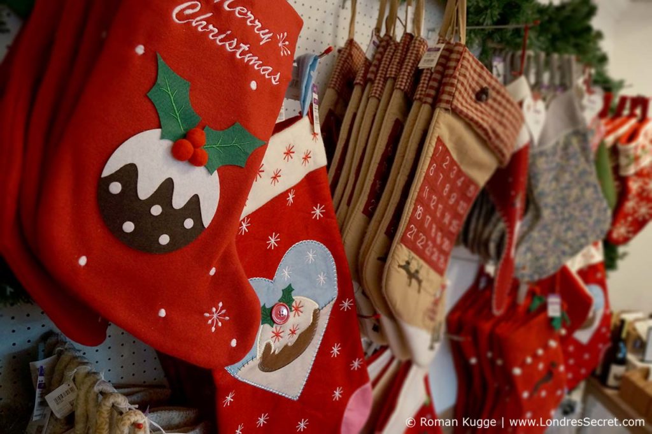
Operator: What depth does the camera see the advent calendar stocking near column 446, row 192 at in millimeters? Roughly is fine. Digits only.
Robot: 743
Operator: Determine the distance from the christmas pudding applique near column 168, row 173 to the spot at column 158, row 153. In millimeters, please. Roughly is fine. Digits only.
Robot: 18
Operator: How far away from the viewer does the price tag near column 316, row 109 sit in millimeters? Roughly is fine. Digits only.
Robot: 637
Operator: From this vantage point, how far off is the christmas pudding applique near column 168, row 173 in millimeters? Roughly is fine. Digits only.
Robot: 476
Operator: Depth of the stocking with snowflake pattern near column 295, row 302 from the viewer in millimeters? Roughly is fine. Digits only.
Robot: 629
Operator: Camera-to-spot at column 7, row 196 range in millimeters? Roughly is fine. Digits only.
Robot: 427
